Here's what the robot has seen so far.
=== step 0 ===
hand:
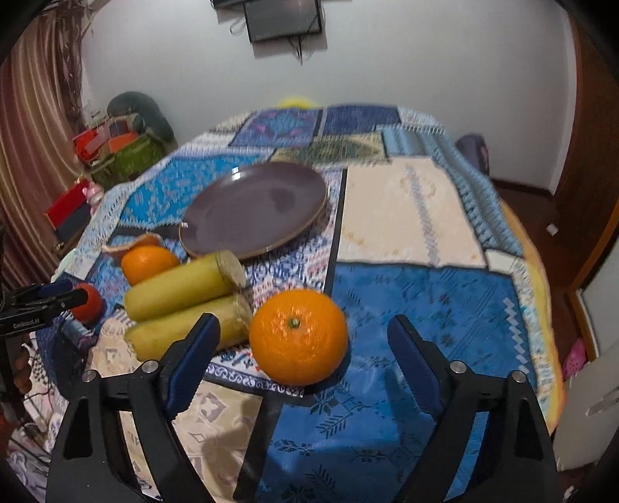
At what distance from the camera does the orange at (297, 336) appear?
The camera is 13.6 centimeters from the orange at (297, 336).
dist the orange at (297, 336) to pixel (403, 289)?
Estimated: 11.4 centimeters.
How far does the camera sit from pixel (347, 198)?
Approximately 30.4 centimeters.
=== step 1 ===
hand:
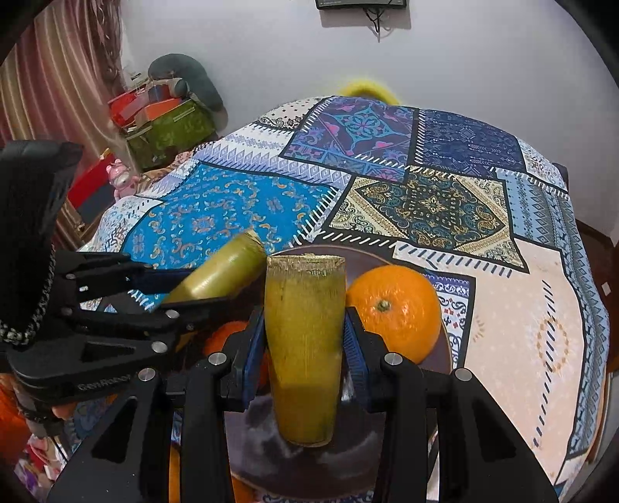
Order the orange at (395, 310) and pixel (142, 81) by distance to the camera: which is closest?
The orange at (395, 310).
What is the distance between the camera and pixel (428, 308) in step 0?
Estimated at 18.2 centimeters.
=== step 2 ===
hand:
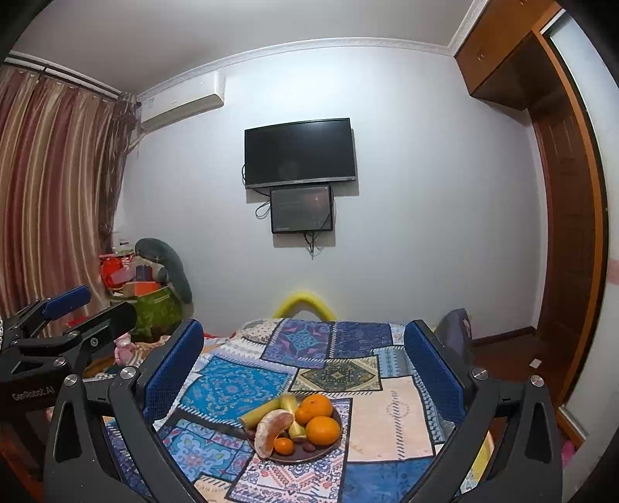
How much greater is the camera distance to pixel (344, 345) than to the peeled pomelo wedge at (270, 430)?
Close to 41.9 centimeters.
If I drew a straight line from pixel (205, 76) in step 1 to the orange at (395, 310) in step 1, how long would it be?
Roughly 157.6 centimeters.
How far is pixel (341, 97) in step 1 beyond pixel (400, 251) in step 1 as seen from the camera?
Pixel (341, 97) in step 1 sits 22.5 centimeters further back.
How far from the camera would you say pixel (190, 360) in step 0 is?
Depth: 7.6 centimeters.
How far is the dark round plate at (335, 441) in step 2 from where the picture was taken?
Maybe 34.7 centimeters.
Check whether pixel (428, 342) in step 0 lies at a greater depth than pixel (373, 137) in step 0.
no
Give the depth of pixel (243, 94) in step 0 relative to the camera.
I'd estimate 118.8 centimeters.
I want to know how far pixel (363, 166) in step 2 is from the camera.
I'd estimate 147.5 centimeters.
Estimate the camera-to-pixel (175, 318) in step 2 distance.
Maybe 167.7 centimeters.
